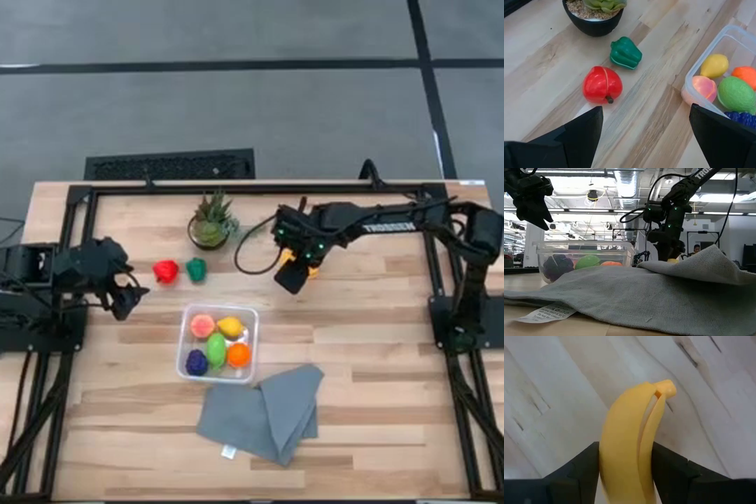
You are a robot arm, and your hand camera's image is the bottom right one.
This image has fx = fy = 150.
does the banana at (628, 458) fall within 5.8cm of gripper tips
yes
